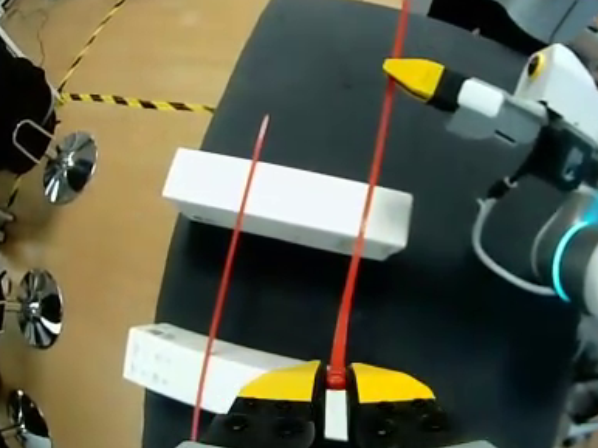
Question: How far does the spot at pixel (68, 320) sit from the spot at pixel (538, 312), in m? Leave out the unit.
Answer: 1.644

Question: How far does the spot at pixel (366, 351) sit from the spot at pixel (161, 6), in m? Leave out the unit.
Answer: 2.167

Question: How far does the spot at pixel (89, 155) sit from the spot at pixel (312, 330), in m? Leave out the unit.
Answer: 1.475

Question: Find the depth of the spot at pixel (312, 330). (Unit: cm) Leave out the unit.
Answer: 42.1

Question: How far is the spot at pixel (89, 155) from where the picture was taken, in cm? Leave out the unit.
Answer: 134.4

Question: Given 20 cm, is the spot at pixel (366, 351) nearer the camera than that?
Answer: no

